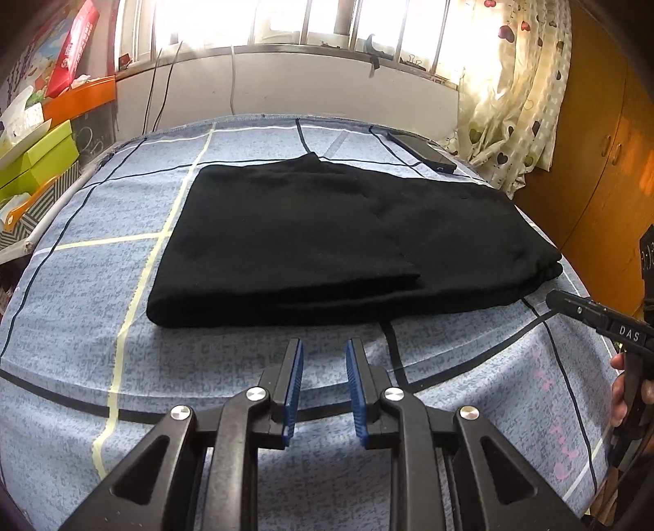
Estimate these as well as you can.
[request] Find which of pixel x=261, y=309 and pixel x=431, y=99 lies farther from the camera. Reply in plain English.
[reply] Farther: pixel x=431, y=99
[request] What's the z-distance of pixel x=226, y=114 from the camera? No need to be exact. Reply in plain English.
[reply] I'd say 54 centimeters.
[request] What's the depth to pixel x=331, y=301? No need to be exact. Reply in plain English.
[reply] 15 centimeters.
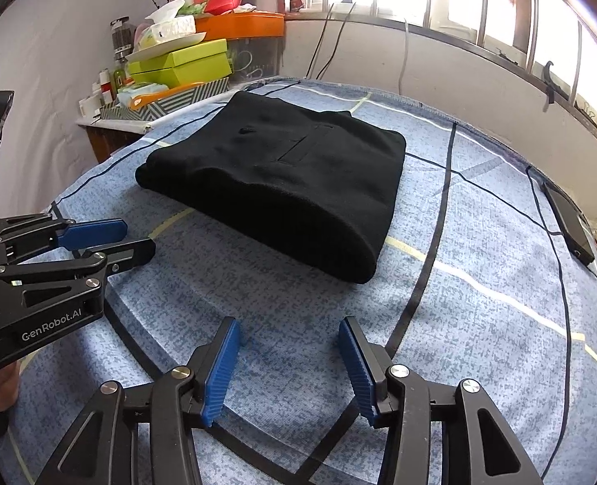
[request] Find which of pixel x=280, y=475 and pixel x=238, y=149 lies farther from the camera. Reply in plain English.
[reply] Farther: pixel x=238, y=149
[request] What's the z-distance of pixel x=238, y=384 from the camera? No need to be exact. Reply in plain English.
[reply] I'd say 10 centimeters.
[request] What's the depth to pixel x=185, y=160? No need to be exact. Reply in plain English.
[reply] 17 centimeters.
